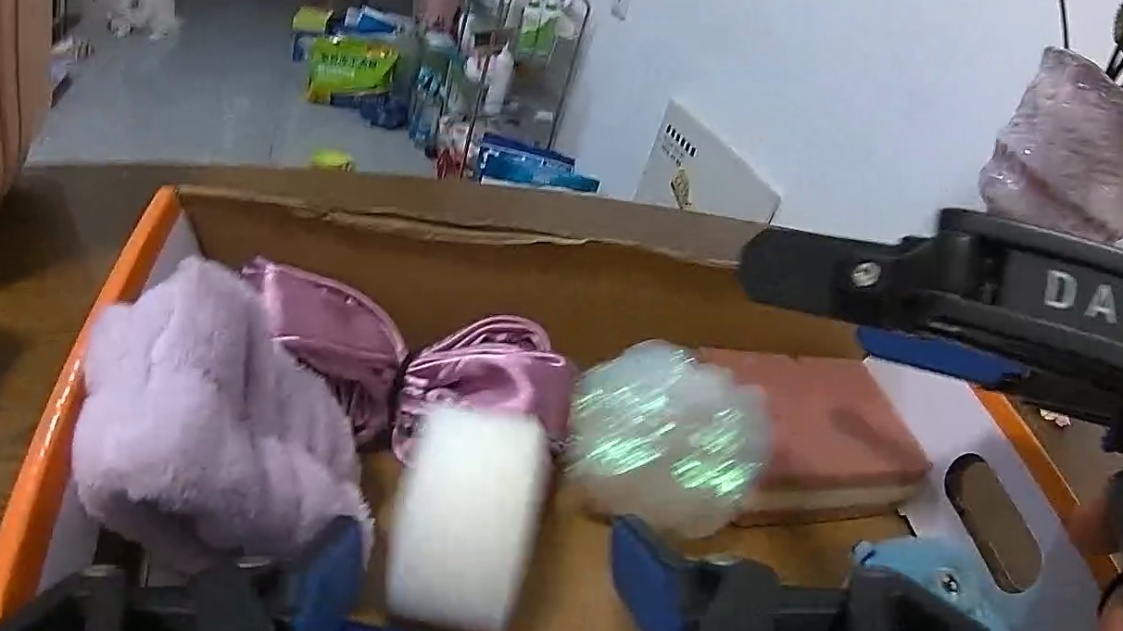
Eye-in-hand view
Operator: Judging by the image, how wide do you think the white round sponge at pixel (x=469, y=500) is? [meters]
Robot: 0.034 meters
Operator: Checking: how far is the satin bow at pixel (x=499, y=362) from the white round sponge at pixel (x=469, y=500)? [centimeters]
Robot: 7.1 centimeters
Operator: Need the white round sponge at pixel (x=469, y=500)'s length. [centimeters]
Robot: 5.6 centimeters
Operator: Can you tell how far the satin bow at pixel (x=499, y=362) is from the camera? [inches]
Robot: 8.8 inches
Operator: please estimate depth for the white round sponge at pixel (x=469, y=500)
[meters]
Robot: 0.160 meters
